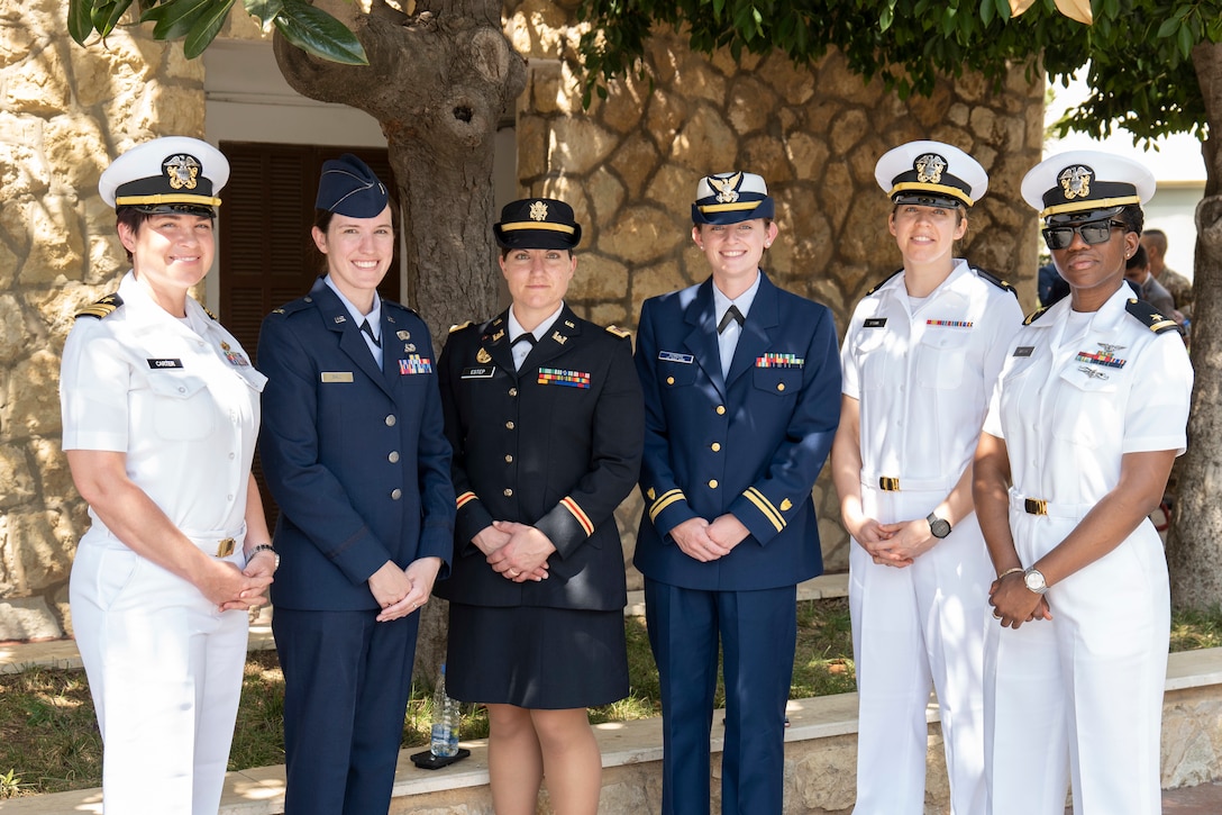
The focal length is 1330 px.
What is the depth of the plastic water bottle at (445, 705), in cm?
372.3
